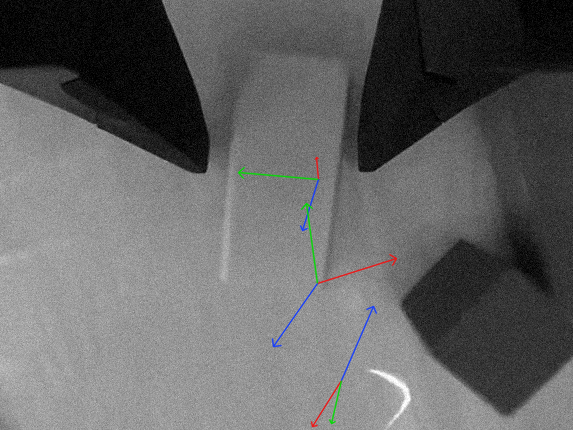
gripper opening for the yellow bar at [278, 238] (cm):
3
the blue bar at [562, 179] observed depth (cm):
9
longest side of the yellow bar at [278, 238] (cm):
6
